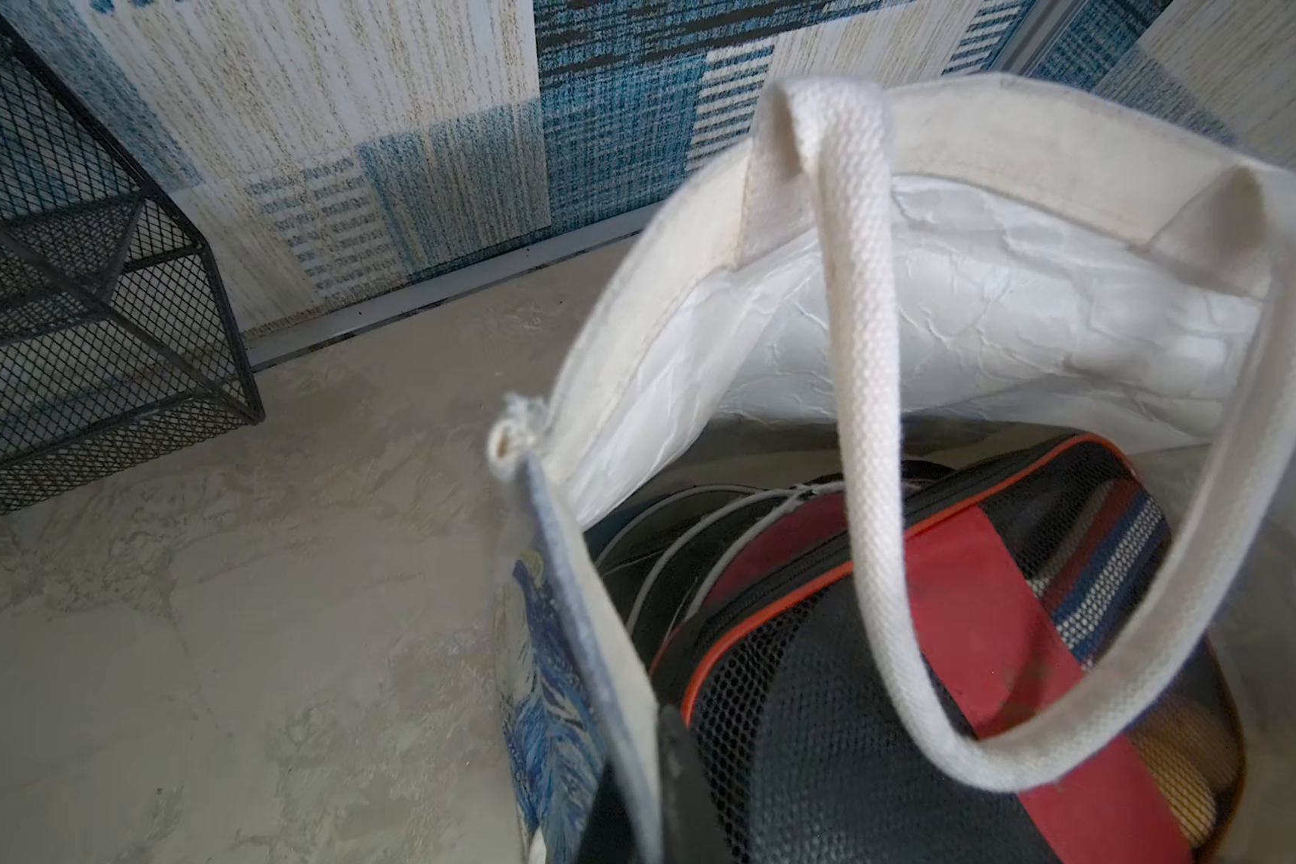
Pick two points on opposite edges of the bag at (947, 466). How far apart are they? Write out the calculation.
Real span ≈ 18.6 cm
Edges: (947, 80), (947, 775)
Apparent span = 775 - 80 = 695 px
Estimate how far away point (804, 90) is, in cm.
9.4
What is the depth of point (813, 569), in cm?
17.2
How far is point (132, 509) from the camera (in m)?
0.327
